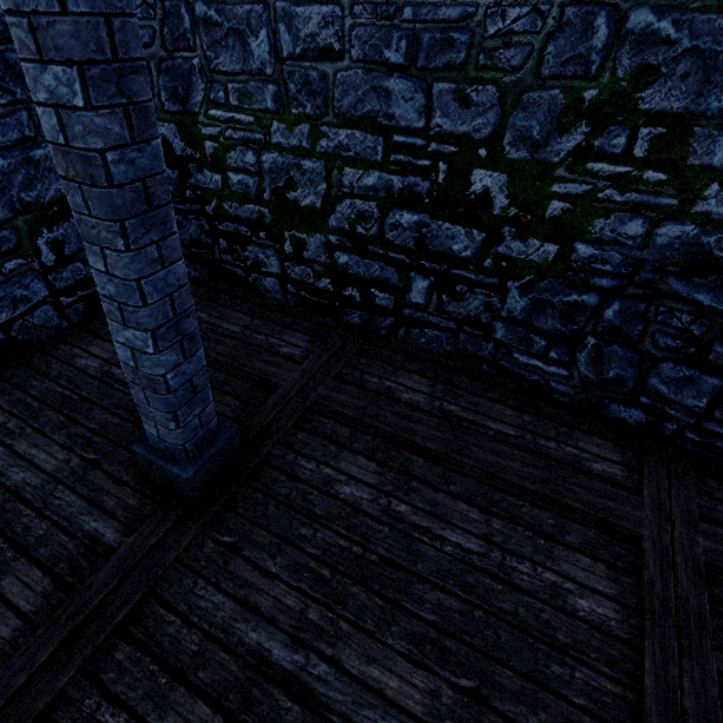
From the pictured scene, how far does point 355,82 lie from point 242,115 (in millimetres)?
1289

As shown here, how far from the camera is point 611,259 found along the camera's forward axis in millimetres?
3510

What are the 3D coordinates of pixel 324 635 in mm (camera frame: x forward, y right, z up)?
(2587, -222, -1558)

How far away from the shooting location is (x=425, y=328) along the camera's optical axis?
4.64 m

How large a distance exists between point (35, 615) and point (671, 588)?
12.6 ft

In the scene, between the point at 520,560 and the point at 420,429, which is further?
the point at 420,429

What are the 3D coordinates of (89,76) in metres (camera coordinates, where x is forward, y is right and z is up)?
(1.61, -1.05, 1.10)

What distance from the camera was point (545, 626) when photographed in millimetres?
2717

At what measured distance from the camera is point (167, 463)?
9.72 feet

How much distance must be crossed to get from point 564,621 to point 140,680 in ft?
7.89

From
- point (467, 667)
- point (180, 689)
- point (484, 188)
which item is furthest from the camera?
point (484, 188)

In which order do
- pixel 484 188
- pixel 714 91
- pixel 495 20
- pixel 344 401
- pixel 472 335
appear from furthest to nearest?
1. pixel 472 335
2. pixel 344 401
3. pixel 484 188
4. pixel 495 20
5. pixel 714 91

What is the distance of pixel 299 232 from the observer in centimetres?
468

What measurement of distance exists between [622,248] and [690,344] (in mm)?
918

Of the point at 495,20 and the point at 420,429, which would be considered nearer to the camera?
the point at 495,20

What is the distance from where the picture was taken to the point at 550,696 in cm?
245

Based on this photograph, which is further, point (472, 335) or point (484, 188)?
point (472, 335)

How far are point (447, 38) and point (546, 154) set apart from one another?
3.64 feet

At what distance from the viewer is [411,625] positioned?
8.74ft

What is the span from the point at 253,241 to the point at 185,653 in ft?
13.0

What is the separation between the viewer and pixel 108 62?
1.65 m

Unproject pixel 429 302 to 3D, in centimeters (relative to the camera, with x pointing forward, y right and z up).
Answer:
(444, 66, 60)

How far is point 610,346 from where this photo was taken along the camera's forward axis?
3.79 meters
